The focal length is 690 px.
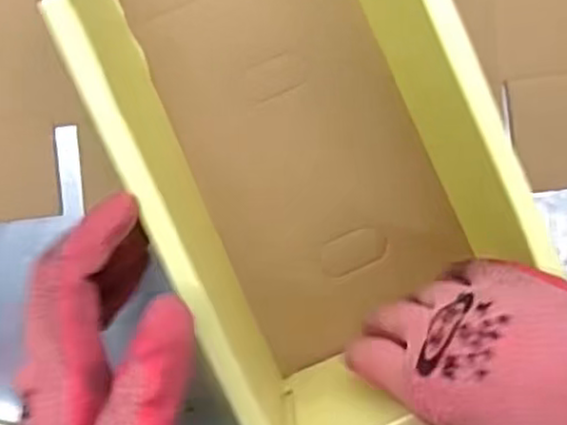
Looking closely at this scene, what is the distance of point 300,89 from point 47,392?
212 millimetres

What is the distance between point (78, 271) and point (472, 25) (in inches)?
10.23

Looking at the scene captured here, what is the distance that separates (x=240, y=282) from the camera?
0.395 meters

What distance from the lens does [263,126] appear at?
15.46 inches

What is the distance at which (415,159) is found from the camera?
1.275ft

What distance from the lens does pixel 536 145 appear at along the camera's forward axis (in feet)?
1.292

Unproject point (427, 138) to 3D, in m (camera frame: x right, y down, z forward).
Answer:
(0.082, -0.043, 0.385)

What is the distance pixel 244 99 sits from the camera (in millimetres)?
389

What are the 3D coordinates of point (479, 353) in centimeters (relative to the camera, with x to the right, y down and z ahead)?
(6.9, 4.9, 24.6)

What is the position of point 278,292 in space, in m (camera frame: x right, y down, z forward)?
(-0.003, 0.044, 0.399)

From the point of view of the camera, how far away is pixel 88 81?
0.280 metres

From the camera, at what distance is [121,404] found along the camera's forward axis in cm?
23.8

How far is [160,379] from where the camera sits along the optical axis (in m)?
0.237

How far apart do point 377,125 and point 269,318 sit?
0.412 feet

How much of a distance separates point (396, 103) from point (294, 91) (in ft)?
0.192

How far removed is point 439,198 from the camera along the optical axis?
0.388 meters
